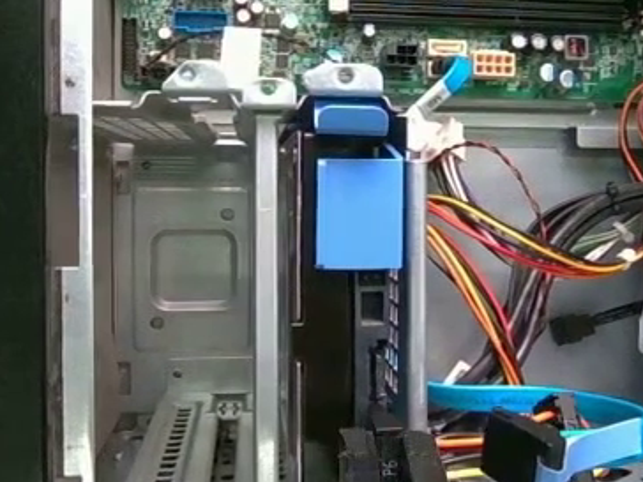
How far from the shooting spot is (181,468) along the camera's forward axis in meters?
0.240

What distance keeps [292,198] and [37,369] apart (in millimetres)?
68

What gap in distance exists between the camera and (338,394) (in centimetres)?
17.4

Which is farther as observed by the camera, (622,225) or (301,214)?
(622,225)

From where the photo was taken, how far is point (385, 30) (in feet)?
0.995

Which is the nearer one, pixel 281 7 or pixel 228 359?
pixel 281 7

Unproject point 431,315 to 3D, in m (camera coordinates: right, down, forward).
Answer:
(0.052, 0.035, 0.333)

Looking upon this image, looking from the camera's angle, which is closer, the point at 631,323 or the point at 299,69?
the point at 299,69

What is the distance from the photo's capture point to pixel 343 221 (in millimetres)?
166

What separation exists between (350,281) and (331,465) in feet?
0.149

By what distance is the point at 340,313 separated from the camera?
17.3cm

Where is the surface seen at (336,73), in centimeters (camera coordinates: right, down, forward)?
(0.4, -4.0, 16.2)

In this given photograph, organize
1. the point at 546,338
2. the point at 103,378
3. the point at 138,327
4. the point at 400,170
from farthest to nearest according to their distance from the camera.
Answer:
1. the point at 546,338
2. the point at 138,327
3. the point at 103,378
4. the point at 400,170

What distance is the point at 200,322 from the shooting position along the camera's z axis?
32.3 centimetres

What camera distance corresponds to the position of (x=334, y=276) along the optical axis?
172mm

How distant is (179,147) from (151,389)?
109mm

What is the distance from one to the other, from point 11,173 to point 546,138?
0.255 m

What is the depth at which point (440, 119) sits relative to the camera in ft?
1.052

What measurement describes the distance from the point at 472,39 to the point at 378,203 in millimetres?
171

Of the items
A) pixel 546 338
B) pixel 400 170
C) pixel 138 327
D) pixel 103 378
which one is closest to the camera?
pixel 400 170

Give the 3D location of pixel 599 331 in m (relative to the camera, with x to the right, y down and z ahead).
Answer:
(0.137, 0.044, 0.342)

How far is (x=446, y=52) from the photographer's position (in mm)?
302

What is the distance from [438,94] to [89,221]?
151 millimetres
